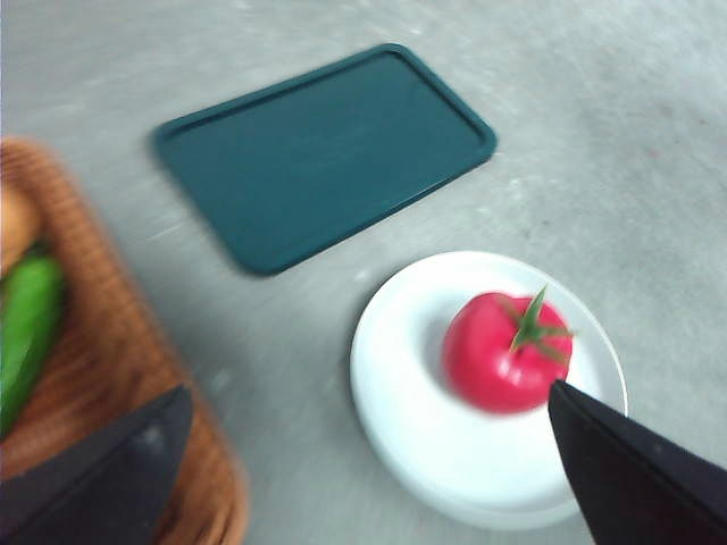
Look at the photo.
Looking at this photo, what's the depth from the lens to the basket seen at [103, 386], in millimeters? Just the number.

310

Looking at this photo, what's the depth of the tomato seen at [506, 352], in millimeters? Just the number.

299

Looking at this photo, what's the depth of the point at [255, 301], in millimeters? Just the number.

363

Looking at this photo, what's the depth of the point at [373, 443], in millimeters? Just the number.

326

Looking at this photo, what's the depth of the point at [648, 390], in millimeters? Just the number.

378

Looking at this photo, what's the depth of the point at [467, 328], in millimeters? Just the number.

310

